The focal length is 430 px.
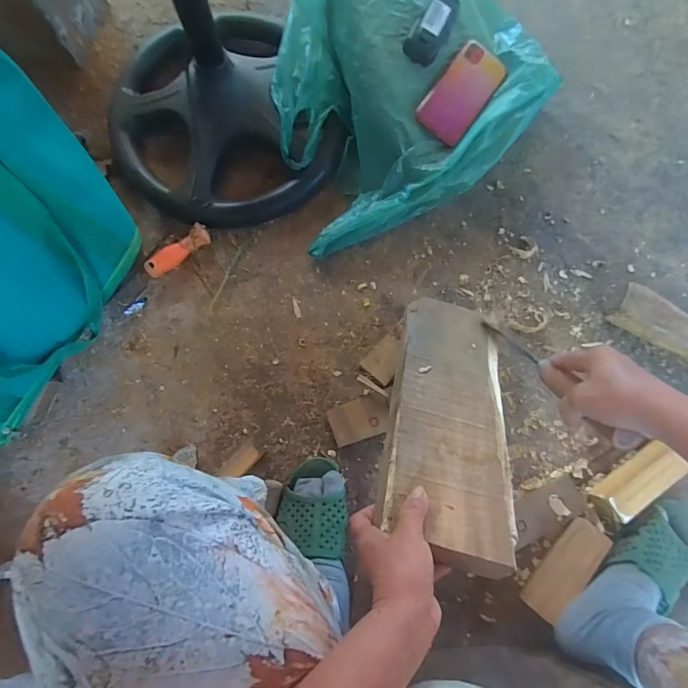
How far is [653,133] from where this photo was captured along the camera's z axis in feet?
2.46

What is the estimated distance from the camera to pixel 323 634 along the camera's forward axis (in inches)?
12.58

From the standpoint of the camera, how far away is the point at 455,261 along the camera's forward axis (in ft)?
2.23

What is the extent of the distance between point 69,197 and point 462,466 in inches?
23.56

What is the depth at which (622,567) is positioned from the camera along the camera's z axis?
534mm

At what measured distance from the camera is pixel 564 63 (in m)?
0.78

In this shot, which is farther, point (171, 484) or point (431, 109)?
point (431, 109)

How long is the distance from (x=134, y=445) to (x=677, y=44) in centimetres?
117.4

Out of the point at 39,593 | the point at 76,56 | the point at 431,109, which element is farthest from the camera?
the point at 76,56

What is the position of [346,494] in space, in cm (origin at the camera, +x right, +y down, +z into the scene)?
(0.3, 21.2, 59.9)

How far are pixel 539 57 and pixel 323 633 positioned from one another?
791 mm

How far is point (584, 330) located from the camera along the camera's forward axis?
0.66m

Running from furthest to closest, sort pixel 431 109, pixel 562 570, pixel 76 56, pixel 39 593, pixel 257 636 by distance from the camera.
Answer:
pixel 76 56, pixel 431 109, pixel 562 570, pixel 257 636, pixel 39 593

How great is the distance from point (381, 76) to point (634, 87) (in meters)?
0.50

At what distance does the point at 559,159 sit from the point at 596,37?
0.28 m

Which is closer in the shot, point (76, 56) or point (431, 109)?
point (431, 109)

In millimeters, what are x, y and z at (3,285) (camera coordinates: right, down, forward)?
(-426, -73, 531)

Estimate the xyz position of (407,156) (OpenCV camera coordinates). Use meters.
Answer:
(0.094, -0.279, 0.634)

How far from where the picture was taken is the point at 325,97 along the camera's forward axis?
26.30 inches

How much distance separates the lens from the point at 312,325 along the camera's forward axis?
0.65 m

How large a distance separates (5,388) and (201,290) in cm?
28.3

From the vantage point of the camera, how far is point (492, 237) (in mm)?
689

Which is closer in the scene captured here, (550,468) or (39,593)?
(39,593)
